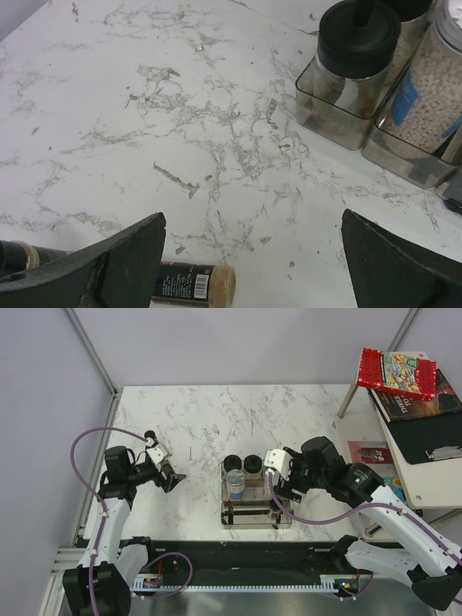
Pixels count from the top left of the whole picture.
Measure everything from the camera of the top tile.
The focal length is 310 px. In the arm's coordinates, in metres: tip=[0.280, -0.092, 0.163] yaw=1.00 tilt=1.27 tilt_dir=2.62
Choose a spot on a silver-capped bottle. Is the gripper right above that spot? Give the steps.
Silver-capped bottle: at (453, 82)
Where the gripper would land: (282, 262)
Gap right in the image ~ 0.130 m
Gap up in the image ~ 0.100 m
Image right, in the arm's axes = (cos(yaw), sin(yaw)) = (cos(1.00), sin(1.00)) = (0.540, 0.841)
Image up, in the arm's axes = (-sin(yaw), cos(yaw)) = (-0.841, 0.540)
Move = gap right * image right + gap up * image up = 0.130 * (0.540, 0.841) + 0.100 * (-0.841, 0.540) = (-0.014, 0.163) m
Goal = tip + move = (0.280, -0.092) + (-0.014, 0.163) = (0.266, 0.071) m
Length of the move = sqrt((-0.014)**2 + 0.163**2) = 0.164 m
Lined up (within 0.02 m)? 0.164 >= 0.02, so no
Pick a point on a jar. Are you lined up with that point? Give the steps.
Jar: at (358, 39)
Where the gripper would land: (282, 262)
Gap right in the image ~ 0.073 m
Gap up in the image ~ 0.145 m
Image right, in the arm's axes = (cos(yaw), sin(yaw)) = (cos(1.00), sin(1.00)) = (0.540, 0.841)
Image up, in the arm's axes = (-sin(yaw), cos(yaw)) = (-0.841, 0.540)
Move = gap right * image right + gap up * image up = 0.073 * (0.540, 0.841) + 0.145 * (-0.841, 0.540) = (-0.083, 0.140) m
Goal = tip + move = (0.280, -0.092) + (-0.083, 0.140) = (0.197, 0.048) m
Length of the move = sqrt((-0.083)**2 + 0.140**2) = 0.163 m
Lined up (within 0.02 m)? 0.163 >= 0.02, so no
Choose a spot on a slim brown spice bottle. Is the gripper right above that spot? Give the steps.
Slim brown spice bottle: at (189, 283)
Where the gripper would land: (282, 262)
Gap right in the image ~ -0.074 m
Gap up in the image ~ -0.020 m
Image right, in the arm's axes = (cos(yaw), sin(yaw)) = (cos(1.00), sin(1.00)) = (0.540, 0.841)
Image up, in the arm's axes = (-sin(yaw), cos(yaw)) = (-0.841, 0.540)
Move = gap right * image right + gap up * image up = -0.074 * (0.540, 0.841) + (-0.020) * (-0.841, 0.540) = (-0.023, -0.073) m
Goal = tip + move = (0.280, -0.092) + (-0.023, -0.073) = (0.257, -0.165) m
Length of the move = sqrt((-0.023)**2 + (-0.073)**2) = 0.077 m
Lined up (within 0.02 m)? 0.077 >= 0.02, so no
